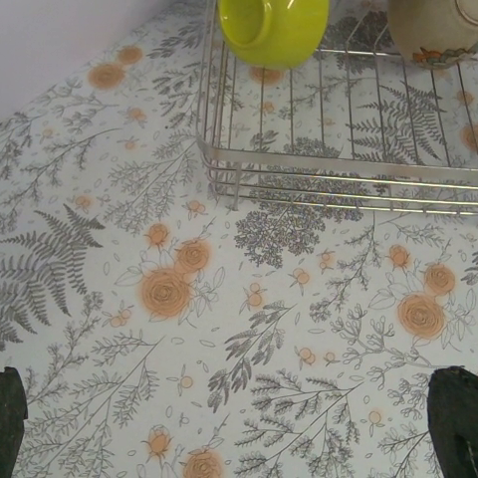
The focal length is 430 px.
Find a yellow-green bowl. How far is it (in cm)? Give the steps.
Position in the image: (274, 29)
Endpoints: (223, 34), (323, 34)
Apparent size = 323 - 223 = 100 px
Real size: about 9.2 cm
Depth = focal length * real size / apparent size = 430 * 9.2 / 100 = 39.6 cm
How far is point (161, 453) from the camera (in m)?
0.321
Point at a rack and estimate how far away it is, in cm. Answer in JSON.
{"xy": [356, 131], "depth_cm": 45.2}
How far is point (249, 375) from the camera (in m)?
0.345
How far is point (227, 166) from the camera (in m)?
0.431
